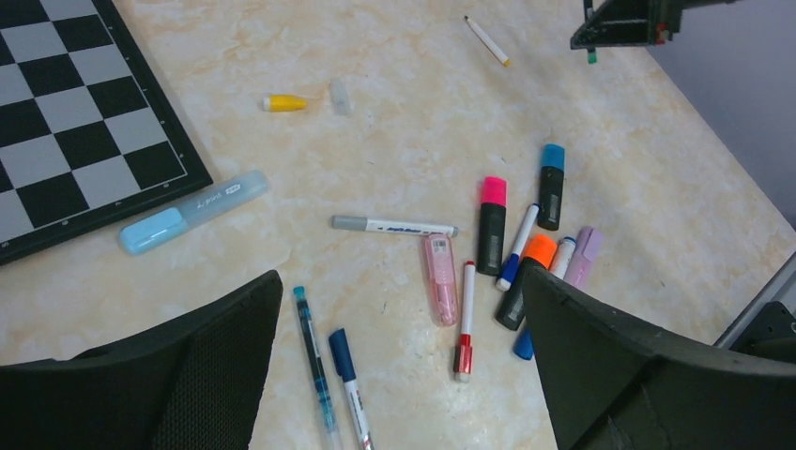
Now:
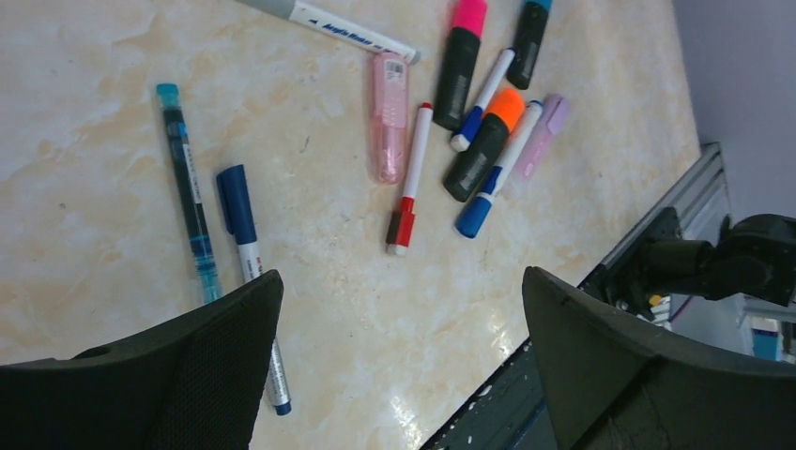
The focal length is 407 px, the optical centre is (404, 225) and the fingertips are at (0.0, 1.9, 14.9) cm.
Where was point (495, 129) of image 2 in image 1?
[532, 268]
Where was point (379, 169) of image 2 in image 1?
[439, 316]
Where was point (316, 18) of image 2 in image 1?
[382, 226]
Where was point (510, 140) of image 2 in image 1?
[549, 273]
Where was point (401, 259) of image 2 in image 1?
[467, 384]
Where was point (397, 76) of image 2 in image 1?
[441, 248]
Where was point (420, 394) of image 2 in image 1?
out of view
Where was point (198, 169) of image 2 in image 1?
[317, 335]
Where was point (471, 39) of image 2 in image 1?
[497, 209]
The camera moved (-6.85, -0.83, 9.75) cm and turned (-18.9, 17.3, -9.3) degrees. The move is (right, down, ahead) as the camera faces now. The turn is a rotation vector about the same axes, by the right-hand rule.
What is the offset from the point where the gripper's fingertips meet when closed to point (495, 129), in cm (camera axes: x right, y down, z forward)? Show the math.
Same point in image 1: (532, 268)
Lens distortion: small
Corrected for the turn = (532, 268) rotated by (18.9, -17.3, 9.3) degrees = (408, 143)
Shift in x = 408 - 495 = -87 px
Pixels from centre = 408 - 404 = 4 px
Depth = (focal length * move right - pixels from centre * move ahead) / shift = (407 * (-6.85) - 4 * 9.75) / (-87) = (-2787.95 - 39) / (-87) = -2826.95 / (-87) = 32.5 cm
Right of the camera = (x - centre x) * depth / focal length = (495 - 404) * 32.5 / 407 = 7.3 cm
Down from the camera = (y - centre y) * depth / focal length = (129 - 225) * 32.5 / 407 = -7.7 cm
From the fingertips = (right, down, depth) - fingertips = (7.3, -7.7, 32.5) - (0.0, 1.9, 14.9) = (7.3, -9.6, 17.6) cm
Would closing now pinch that exact spot? no
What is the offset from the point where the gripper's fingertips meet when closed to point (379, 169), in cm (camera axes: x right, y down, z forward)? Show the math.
Same point in image 1: (439, 316)
Lens distortion: small
Corrected for the turn = (439, 316) rotated by (18.9, -17.3, 9.3) degrees = (310, 174)
Shift in x = 310 - 379 = -69 px
Pixels from centre = 310 - 404 = -94 px
Depth = (focal length * move right - pixels from centre * move ahead) / shift = (407 * (-6.85) - (-94) * 9.75) / (-69) = (-2787.95 - (-916.5)) / (-69) = -1871.45 / (-69) = 27.1 cm
Right of the camera = (x - centre x) * depth / focal length = (379 - 404) * 27.1 / 407 = -1.7 cm
Down from the camera = (y - centre y) * depth / focal length = (169 - 225) * 27.1 / 407 = -3.7 cm
From the fingertips = (right, down, depth) - fingertips = (-1.7, -3.7, 27.1) - (0.0, 1.9, 14.9) = (-1.7, -5.6, 12.2) cm
Would closing now pinch that exact spot? no
